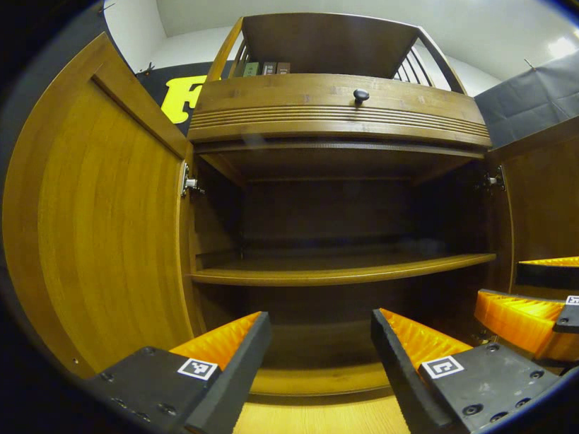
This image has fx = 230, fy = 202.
Which of these is closer to the viewer: the spot at pixel column 211, row 165 or the spot at pixel column 227, row 63?
Answer: The spot at pixel column 211, row 165, it seems.
What's the camera's distance to the spot at pixel column 377, row 61? A rough figure will do.
Answer: It's about 0.61 m away.
the spot at pixel column 408, row 144 vs the spot at pixel column 161, row 118, which is further away
Answer: It would be the spot at pixel column 408, row 144.
